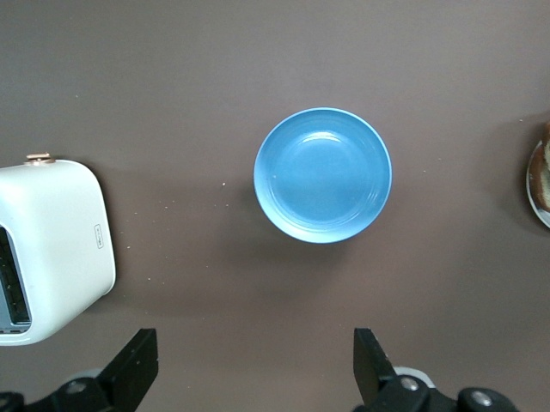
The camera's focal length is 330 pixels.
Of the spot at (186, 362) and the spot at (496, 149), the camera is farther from the spot at (186, 362).
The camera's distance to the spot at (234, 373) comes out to 60.5cm.
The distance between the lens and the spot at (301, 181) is 50.4cm.
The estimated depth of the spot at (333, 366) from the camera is 58.6cm.
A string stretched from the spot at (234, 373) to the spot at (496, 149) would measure 56.9cm.
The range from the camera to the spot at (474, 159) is 48.5cm.
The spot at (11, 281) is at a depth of 42.6cm.
